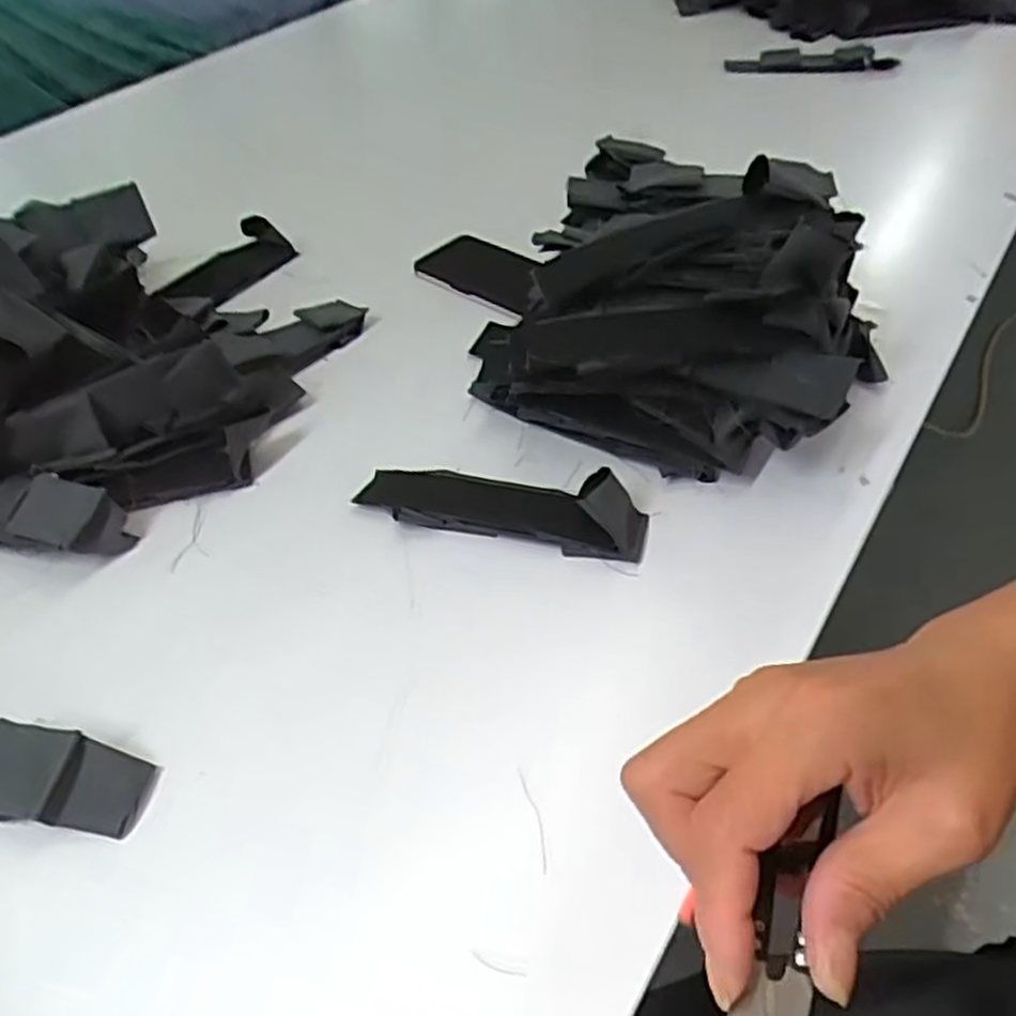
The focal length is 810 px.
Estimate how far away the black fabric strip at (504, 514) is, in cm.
54.2
